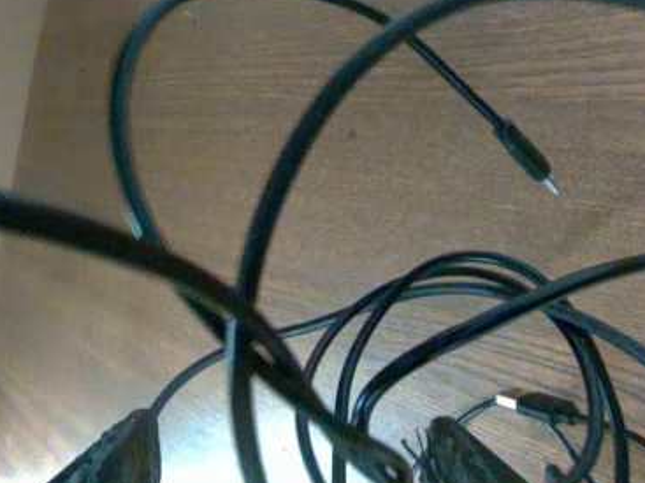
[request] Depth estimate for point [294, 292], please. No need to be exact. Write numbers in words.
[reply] Forty-two centimetres.
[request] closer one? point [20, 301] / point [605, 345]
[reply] Point [605, 345].
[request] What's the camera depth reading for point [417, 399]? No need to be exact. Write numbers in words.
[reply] Thirty-five centimetres.
